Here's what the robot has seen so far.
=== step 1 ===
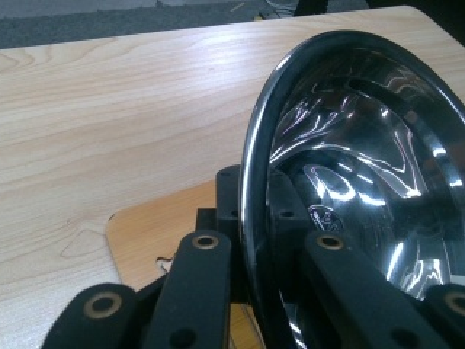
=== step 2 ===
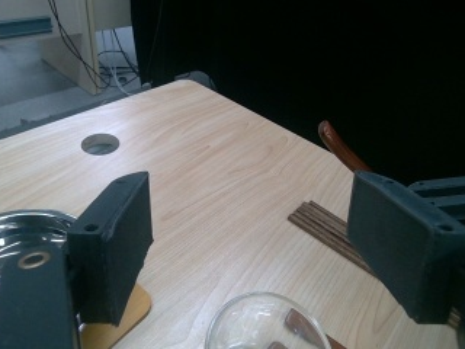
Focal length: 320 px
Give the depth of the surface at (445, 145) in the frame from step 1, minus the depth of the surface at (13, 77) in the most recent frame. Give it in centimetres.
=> -146
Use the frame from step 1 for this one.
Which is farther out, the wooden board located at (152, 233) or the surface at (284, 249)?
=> wooden board located at (152, 233)
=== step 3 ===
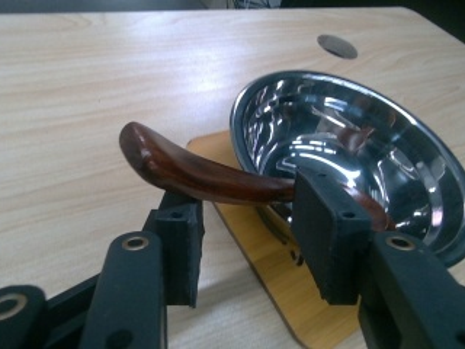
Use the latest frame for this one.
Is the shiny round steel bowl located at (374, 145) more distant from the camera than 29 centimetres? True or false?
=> false
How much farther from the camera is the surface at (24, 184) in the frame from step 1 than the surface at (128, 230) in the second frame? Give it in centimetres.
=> 12
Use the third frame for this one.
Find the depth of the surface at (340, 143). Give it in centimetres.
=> 21
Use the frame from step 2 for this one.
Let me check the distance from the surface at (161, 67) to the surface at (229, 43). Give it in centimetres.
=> 33
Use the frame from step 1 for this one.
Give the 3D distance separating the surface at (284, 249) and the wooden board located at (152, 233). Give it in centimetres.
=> 13
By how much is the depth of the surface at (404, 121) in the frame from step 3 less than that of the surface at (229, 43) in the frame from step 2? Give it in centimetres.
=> 123
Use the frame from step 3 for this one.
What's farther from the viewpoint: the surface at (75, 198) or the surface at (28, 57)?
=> surface at (28, 57)
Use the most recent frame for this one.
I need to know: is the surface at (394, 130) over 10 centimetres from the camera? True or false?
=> true
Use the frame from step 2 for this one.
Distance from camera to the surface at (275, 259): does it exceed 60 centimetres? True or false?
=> false
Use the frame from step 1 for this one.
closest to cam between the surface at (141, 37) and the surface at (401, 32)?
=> surface at (141, 37)
